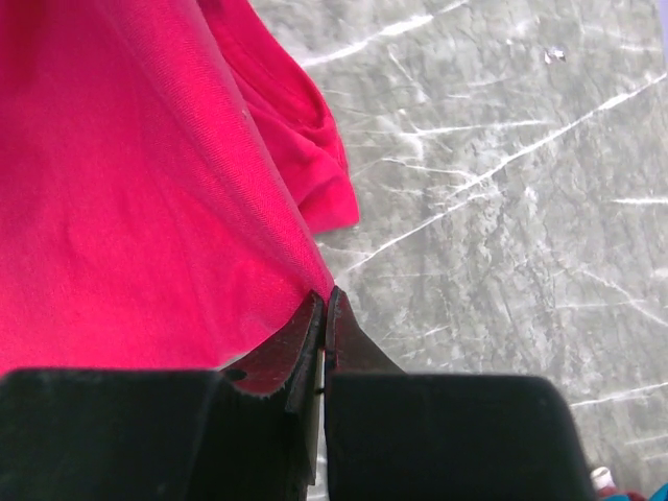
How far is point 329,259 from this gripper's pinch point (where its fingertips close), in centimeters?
8.7

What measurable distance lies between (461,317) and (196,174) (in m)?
0.182

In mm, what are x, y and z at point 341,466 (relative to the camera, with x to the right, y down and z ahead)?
(0, 16, 30)

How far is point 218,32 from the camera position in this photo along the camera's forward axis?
0.195 metres

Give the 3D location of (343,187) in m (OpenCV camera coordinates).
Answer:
(0.001, -0.032, 0.217)

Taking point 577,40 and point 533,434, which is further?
point 577,40

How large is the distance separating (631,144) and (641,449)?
23.8 centimetres

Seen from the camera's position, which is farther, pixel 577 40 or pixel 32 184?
pixel 577 40

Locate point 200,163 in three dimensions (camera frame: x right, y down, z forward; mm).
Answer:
(-58, -35, 167)

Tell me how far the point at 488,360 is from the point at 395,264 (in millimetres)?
97

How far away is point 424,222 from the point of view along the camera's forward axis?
24.8cm

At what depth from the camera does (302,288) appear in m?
0.176

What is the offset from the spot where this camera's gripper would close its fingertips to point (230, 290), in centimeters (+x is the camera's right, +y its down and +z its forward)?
(-4.7, 0.1, 4.1)

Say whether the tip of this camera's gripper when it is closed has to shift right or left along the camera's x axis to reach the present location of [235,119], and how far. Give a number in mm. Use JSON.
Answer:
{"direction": "left", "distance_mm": 33}

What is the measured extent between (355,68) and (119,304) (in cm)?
17.2

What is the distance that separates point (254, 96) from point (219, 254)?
7.9cm

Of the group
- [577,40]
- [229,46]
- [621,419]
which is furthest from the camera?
[621,419]

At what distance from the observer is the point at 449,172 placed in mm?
248

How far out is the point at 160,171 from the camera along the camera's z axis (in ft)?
0.592

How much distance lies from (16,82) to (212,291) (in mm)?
119

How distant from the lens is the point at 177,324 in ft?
0.646

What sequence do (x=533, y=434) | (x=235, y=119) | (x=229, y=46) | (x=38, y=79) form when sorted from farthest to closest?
(x=229, y=46), (x=38, y=79), (x=235, y=119), (x=533, y=434)

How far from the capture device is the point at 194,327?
0.197 metres

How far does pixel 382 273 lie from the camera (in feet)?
0.805

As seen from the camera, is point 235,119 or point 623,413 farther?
point 623,413

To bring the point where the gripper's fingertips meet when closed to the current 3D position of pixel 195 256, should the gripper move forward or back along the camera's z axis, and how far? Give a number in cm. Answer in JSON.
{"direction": "forward", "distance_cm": 4.1}

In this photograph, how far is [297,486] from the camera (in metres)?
0.077
